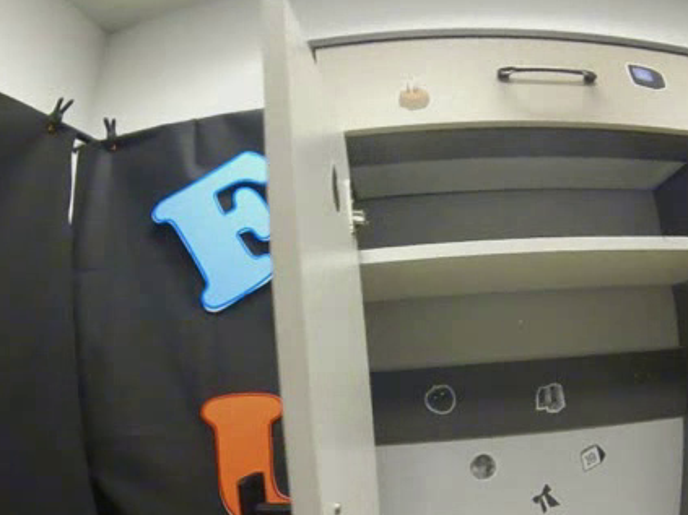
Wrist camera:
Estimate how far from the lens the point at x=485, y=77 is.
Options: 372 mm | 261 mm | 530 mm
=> 530 mm
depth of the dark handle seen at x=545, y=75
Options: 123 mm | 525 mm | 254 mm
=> 525 mm
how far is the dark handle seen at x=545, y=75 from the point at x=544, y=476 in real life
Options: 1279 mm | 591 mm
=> 591 mm
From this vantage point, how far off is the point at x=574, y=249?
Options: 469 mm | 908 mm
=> 469 mm
